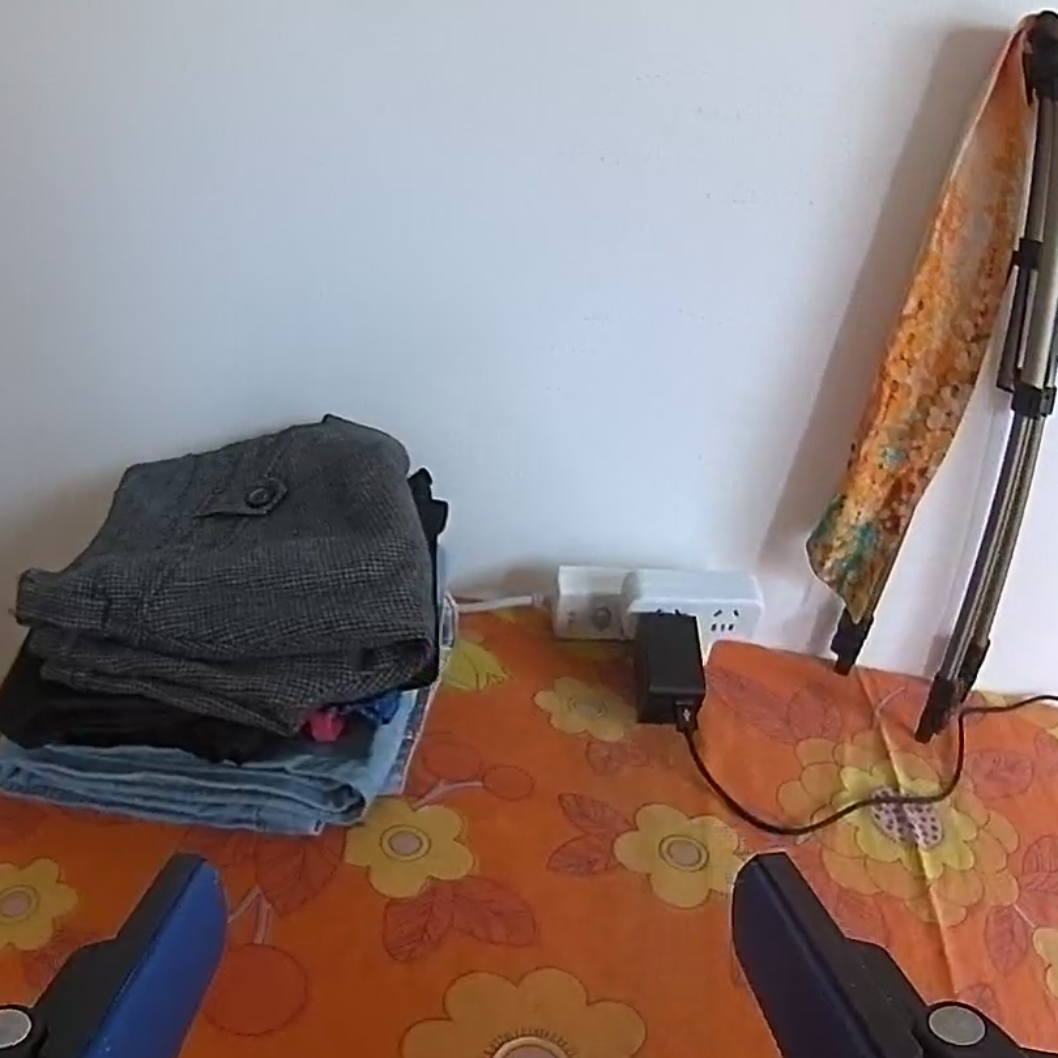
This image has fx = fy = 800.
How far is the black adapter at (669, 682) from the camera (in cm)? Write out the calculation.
Physical size ≈ 7.1 cm
Edges: (669, 611), (669, 722)
Apparent size = 722 - 611 = 111 px
Distance from the camera = focal length · physical size / apparent size = 800 · 7.1 / 111 = 51.2 cm
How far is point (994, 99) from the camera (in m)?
0.345
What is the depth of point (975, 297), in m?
0.410
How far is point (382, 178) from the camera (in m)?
0.467
